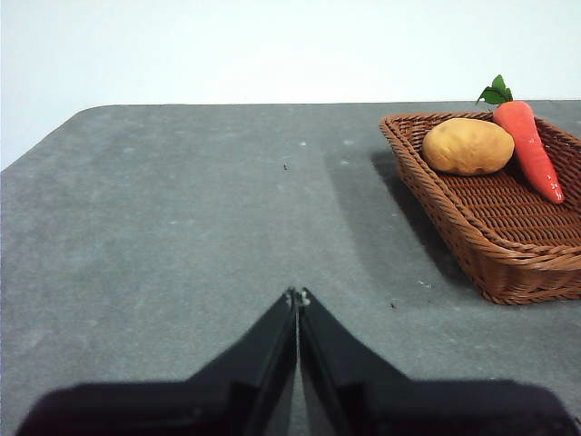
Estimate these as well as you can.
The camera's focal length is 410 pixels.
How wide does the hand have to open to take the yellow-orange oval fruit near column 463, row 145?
5.9 cm.
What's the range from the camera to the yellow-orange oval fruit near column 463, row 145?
43.5 cm.
